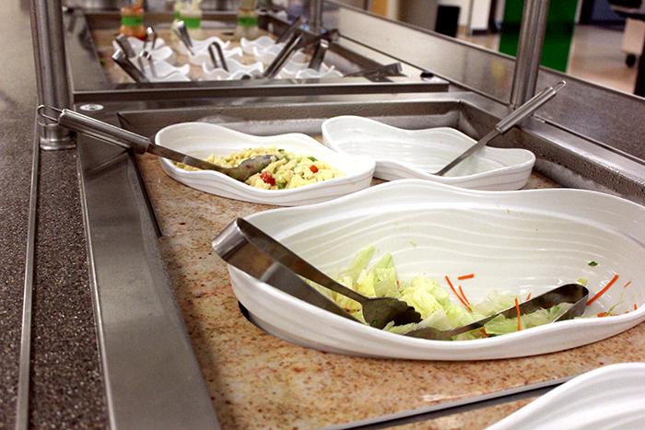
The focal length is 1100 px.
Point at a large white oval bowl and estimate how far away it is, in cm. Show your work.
Pixel: (241, 141)
Endpoints: (155, 141), (370, 181)
Span in pixels = √((370 − 155)² + (181 − 141)²) = 219 px
True span ≈ 27.8 cm
Distance from the camera = focal length × true span ÷ span in pixels = 1100 × 27.8 ÷ 219 = 139.6 cm
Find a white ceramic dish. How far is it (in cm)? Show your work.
Pixel: (428, 155)
Endpoints: (322, 133), (529, 175)
Span in pixels = √((529 − 322)² + (175 − 133)²) = 211 px
True span ≈ 29.2 cm
Distance from the camera = focal length × true span ÷ span in pixels = 1100 × 29.2 ÷ 211 = 152.2 cm
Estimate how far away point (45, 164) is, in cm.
138.3
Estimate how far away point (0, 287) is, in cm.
108.5
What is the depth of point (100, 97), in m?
1.606
